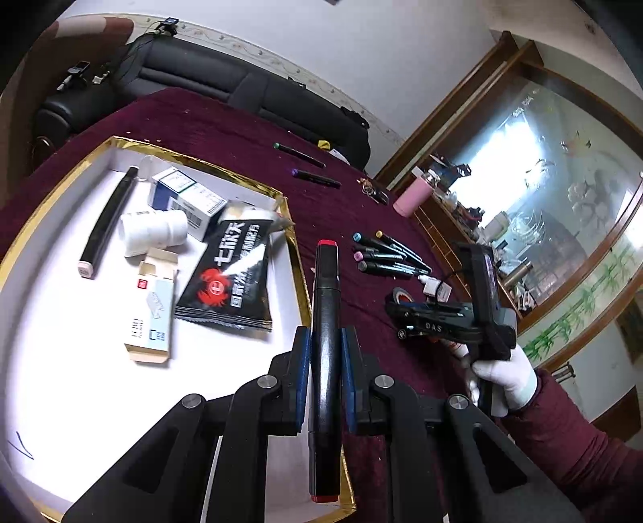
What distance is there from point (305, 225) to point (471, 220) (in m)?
1.205

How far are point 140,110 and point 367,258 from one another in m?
0.482

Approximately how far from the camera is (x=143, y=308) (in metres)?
0.132

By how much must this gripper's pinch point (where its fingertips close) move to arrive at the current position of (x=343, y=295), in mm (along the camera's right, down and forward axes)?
(25, -9, 164)

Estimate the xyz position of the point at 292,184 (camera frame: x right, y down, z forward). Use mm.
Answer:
(-52, -156, 412)

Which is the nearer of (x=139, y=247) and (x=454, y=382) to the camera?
(x=139, y=247)

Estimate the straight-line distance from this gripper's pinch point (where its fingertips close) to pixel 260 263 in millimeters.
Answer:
85

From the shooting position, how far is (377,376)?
0.269 ft

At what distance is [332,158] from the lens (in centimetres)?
68.8

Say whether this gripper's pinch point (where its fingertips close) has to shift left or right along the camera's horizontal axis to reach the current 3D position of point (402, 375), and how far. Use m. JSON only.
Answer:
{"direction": "right", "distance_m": 0.096}

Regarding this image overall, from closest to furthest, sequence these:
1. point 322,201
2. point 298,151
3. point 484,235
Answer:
1. point 322,201
2. point 298,151
3. point 484,235

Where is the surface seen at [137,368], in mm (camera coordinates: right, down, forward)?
(-115, 59, 113)

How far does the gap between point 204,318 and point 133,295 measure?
56 mm

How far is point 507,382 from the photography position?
18.4cm

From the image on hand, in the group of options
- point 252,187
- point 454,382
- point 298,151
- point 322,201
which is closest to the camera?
point 252,187

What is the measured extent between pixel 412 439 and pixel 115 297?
18.6 cm

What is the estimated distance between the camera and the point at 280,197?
0.903 feet

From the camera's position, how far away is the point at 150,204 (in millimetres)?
187

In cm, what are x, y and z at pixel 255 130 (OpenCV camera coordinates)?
(-15.4, -32.8, 48.5)

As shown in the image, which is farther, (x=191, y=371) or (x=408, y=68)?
(x=408, y=68)

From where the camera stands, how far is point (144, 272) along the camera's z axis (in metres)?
0.145

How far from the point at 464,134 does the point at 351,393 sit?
1830 millimetres

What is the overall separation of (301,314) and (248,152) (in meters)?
0.339

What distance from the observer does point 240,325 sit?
168 mm

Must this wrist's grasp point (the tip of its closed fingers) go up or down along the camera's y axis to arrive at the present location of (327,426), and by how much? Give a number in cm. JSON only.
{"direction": "down", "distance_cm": 2.8}

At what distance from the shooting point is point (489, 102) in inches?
42.68

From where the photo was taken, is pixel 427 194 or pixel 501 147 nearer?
pixel 427 194
